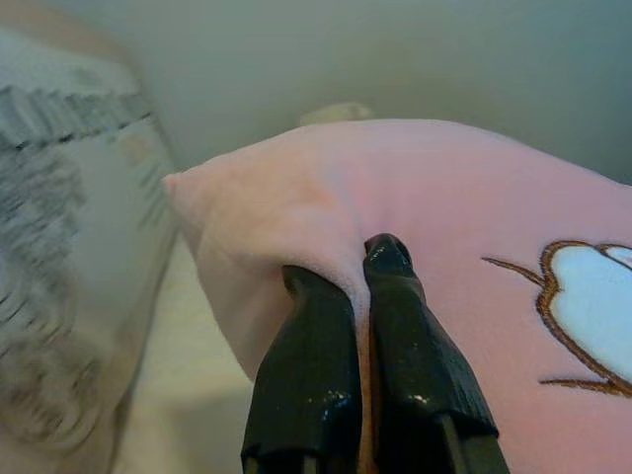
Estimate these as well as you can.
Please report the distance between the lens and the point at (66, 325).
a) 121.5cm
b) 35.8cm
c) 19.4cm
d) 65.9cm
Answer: b
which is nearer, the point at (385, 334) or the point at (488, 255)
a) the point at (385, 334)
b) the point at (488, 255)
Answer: a
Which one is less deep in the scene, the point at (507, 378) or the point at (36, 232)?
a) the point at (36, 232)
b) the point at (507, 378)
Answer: b
